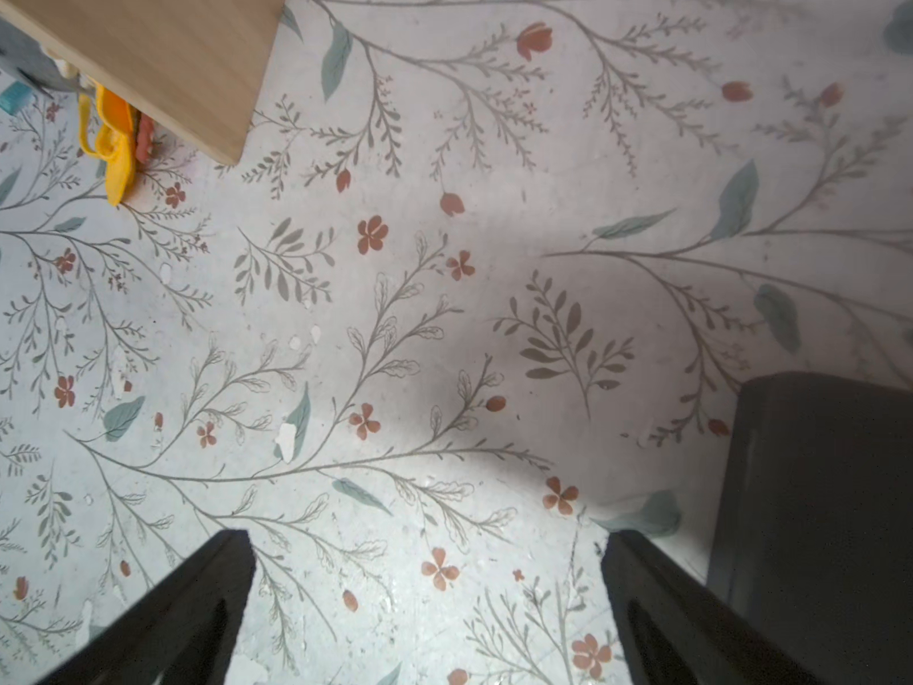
Prompt: How far should the end effector advance along its axis to be level with the black case at pixel (845, 523)?
Response: 0.9 cm

Prompt: Operator question: is the black case at pixel (845, 523) on the right of the gripper? (Y/N)
Response: Y

